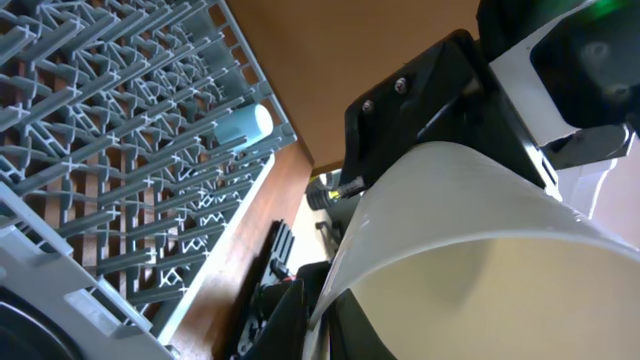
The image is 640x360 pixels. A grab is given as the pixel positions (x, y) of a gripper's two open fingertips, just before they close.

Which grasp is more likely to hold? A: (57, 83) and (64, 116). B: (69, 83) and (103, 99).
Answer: A

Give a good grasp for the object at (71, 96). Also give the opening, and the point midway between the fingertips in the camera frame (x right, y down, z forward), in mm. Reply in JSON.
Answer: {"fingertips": [[40, 89], [73, 104]], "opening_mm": 27, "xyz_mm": [-251, -80, 307]}

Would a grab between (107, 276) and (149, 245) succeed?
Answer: Yes

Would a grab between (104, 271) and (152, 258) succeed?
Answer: Yes

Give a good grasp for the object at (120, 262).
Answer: [[104, 254], [150, 263]]

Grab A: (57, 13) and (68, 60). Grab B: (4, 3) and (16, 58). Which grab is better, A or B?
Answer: A

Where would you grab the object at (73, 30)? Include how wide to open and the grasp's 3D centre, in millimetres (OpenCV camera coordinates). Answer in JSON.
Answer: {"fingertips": [[43, 33], [76, 42]], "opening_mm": 31, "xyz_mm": [-268, -147, 331]}

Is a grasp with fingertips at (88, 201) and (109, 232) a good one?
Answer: Yes

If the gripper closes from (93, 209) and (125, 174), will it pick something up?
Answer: No

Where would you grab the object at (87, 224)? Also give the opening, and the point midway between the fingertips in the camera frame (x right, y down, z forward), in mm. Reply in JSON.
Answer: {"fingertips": [[89, 230], [110, 207]], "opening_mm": 31, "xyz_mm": [-212, 36, 309]}

